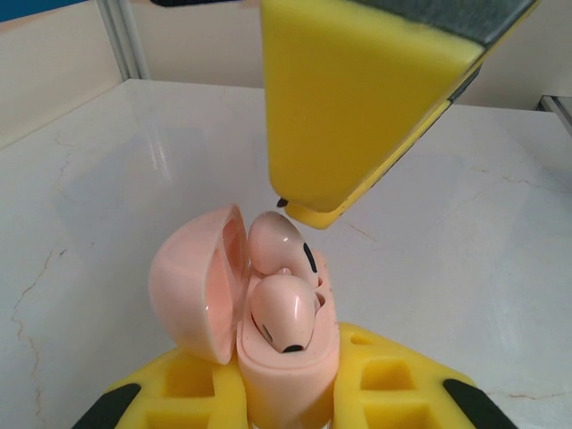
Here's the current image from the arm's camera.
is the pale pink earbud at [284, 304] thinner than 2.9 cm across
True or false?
True.

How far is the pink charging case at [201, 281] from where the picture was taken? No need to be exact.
6 cm.

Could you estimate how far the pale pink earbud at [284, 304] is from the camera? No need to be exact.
7 cm.

